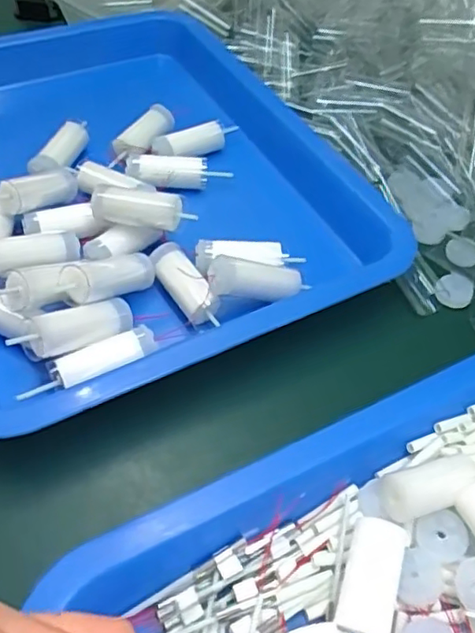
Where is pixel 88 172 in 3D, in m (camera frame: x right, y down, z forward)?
(-0.095, -0.092, 0.388)

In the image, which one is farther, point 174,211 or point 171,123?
point 171,123

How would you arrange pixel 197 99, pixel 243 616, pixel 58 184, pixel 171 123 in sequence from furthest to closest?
pixel 197 99 > pixel 171 123 > pixel 58 184 > pixel 243 616

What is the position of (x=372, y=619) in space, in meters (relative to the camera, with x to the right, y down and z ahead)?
(0.050, 0.112, 0.233)

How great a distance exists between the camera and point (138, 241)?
346 millimetres

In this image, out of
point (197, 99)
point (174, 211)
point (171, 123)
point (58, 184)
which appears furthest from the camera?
point (197, 99)

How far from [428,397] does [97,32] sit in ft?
1.272

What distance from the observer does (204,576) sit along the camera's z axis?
246 mm

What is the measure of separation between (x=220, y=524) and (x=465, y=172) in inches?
11.20

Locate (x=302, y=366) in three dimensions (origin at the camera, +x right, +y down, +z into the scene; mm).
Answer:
(34, 26, 320)

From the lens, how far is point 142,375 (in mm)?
279

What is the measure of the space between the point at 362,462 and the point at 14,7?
0.506 metres

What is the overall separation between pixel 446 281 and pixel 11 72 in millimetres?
353

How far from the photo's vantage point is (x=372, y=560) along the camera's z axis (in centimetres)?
24.0

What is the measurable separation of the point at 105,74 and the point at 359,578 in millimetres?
424

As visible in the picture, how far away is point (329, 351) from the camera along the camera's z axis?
325 mm

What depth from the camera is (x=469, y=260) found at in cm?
37.9

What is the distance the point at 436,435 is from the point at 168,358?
127 mm

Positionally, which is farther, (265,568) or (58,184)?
(58,184)

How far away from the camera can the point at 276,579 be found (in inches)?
9.91

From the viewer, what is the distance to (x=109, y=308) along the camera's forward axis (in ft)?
1.031

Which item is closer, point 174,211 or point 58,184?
point 174,211

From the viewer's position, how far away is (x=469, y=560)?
0.824 feet
